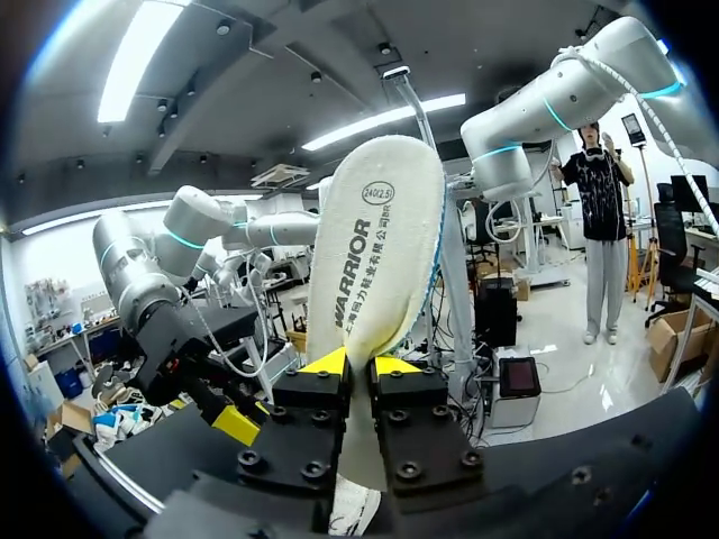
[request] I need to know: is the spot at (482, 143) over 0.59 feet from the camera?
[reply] yes
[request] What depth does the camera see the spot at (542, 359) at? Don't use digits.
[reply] four feet
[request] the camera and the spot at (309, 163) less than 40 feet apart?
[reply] yes
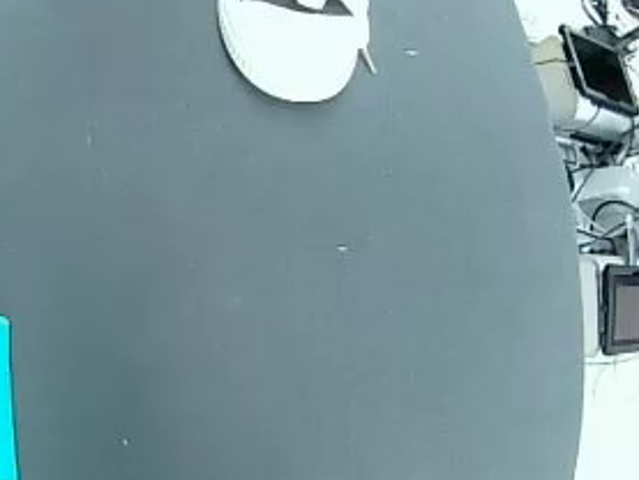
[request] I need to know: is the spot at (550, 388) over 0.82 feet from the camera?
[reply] yes
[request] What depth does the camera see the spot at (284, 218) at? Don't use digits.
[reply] one foot
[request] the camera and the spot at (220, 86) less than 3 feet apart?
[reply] yes
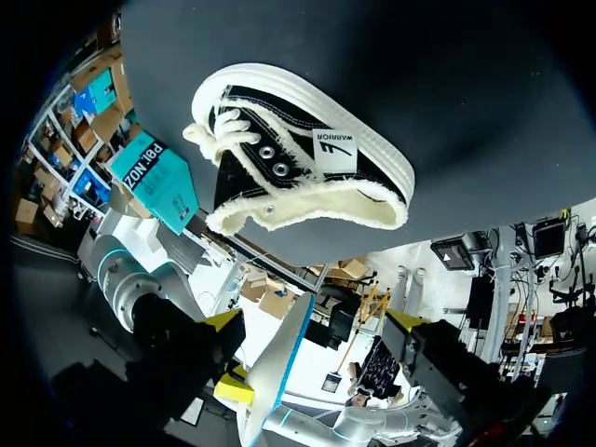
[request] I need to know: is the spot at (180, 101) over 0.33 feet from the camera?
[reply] yes
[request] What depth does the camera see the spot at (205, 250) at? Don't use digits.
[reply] nine feet
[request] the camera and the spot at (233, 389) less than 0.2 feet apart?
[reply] no
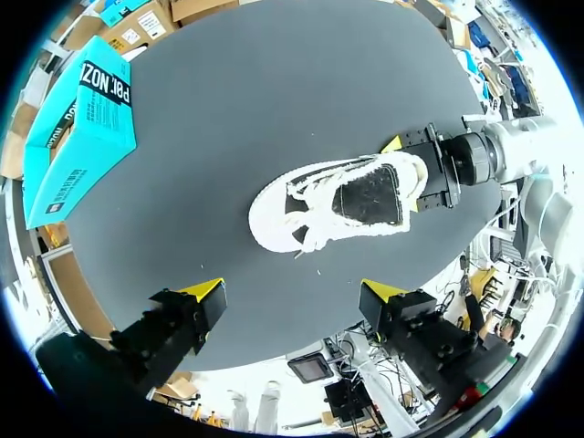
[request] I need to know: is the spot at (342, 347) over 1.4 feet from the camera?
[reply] yes
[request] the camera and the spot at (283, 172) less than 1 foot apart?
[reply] yes
